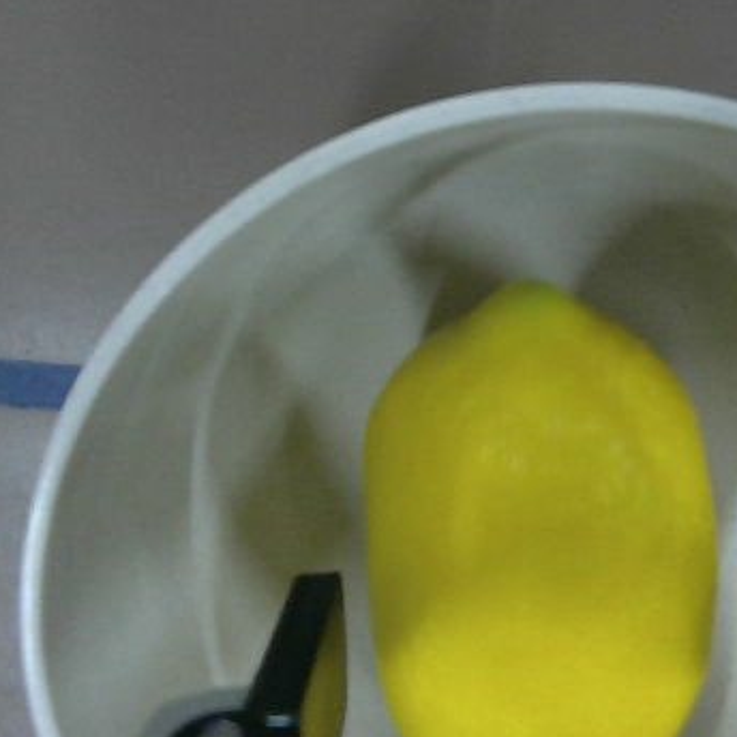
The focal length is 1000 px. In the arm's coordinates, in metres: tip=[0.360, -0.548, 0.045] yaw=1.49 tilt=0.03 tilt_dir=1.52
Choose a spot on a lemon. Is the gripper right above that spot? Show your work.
Lemon: pixel (545, 566)
Going straight down, the gripper lands at: (549, 615)
Error right in the picture ≈ -0.001 m
Error up in the picture ≈ 0.013 m
Picture right, in the arm's axes = (cos(yaw), sin(yaw)) = (cos(1.49), sin(1.49)) = (0.081, 0.997)
Picture up, in the arm's axes = (-sin(yaw), cos(yaw)) = (-0.997, 0.081)
Move = error right * picture right + error up * picture up = -0.001 * (0.081, 0.997) + 0.013 * (-0.997, 0.081) = (-0.013, 0.000) m
New position = tip + move = (0.360, -0.548) + (-0.013, 0.000) = (0.347, -0.548) m
Distance to move = sqrt((-0.013)^2 + 0.000^2) = 0.013 m
Lined up (within 0.02 m)? 0.013 < 0.02, so yes
